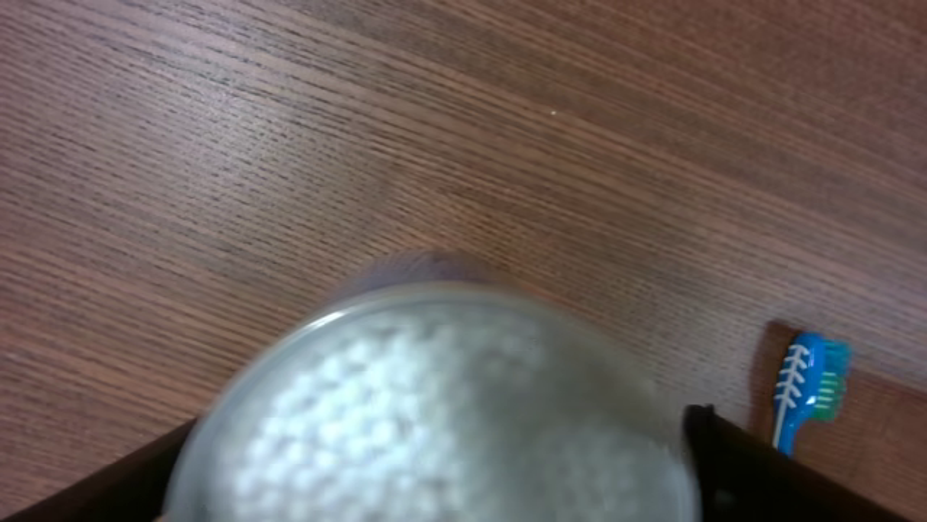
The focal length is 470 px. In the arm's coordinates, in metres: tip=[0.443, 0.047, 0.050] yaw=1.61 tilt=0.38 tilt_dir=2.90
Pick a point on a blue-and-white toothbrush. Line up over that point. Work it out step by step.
Blue-and-white toothbrush: at (816, 363)
Where the gripper would land: (460, 428)
Gap right in the image ≈ 0.128 m
Gap up in the image ≈ -0.006 m (measured in the arm's xy plane; from this camera angle, the point appears above the landing spot)
Image right, in the arm's axes = (cos(yaw), sin(yaw)) = (cos(1.61), sin(1.61)) = (-0.039, 0.999)
Image up, in the arm's axes = (-sin(yaw), cos(yaw)) = (-0.999, -0.039)
Move = gap right × image right + gap up × image up = 0.128 × (-0.039, 0.999) + (-0.006) × (-0.999, -0.039) = (0.001, 0.128) m
New position = tip + move = (0.443, 0.047) + (0.001, 0.128) = (0.444, 0.175) m
Distance to move = √(0.001² + 0.128²) = 0.128 m
Lined up to begin with (within 0.02 m)? 0.128 ≥ 0.02, so no
